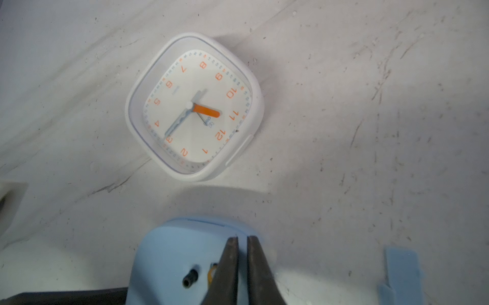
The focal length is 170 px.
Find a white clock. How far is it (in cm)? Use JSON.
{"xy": [194, 104], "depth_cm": 12.9}
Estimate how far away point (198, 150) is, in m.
0.129
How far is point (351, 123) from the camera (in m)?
0.130
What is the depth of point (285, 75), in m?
0.150
